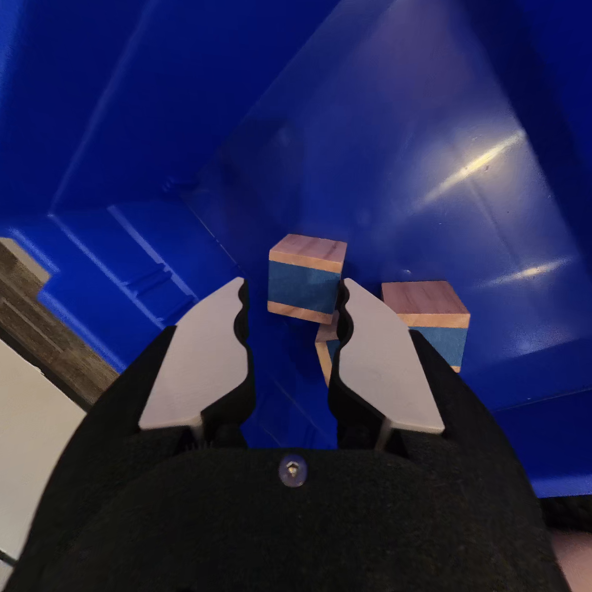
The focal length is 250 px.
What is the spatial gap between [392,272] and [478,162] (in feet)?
0.228

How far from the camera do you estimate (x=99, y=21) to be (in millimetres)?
65

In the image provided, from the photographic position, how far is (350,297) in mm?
111

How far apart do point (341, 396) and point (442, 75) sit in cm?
14.8

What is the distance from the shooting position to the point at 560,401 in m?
0.166

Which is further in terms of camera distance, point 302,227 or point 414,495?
point 302,227

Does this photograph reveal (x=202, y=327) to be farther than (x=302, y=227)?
No

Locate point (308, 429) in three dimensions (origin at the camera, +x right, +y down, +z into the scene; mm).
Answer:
(8, 90, 169)

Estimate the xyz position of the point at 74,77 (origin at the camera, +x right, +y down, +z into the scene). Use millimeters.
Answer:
(-64, -63, 72)

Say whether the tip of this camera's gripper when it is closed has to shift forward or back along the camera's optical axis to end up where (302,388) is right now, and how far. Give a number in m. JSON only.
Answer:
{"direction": "forward", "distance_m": 0.036}

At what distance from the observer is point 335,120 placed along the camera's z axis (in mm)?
132

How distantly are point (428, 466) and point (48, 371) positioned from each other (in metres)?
2.608

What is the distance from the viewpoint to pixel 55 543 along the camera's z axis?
4.3 cm

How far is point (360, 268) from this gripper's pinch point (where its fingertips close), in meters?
0.049

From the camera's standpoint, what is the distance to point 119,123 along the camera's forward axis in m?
0.093

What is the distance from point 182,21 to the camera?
7.8 cm

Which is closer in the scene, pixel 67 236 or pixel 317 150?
pixel 67 236

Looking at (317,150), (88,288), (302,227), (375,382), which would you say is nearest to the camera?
(375,382)

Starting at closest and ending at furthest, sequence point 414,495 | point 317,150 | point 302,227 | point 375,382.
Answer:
1. point 414,495
2. point 375,382
3. point 317,150
4. point 302,227

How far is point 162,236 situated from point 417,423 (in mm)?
153

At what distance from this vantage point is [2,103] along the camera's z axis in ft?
0.217

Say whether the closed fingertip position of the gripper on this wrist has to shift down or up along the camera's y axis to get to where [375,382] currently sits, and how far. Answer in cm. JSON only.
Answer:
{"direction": "down", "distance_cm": 3.3}

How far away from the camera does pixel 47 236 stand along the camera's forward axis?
0.345 feet

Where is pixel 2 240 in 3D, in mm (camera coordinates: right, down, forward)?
(-280, -53, 237)

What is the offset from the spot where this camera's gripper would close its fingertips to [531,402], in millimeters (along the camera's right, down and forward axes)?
(167, 83, 31)

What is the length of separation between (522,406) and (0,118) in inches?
11.64

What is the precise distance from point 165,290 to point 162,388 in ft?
0.260
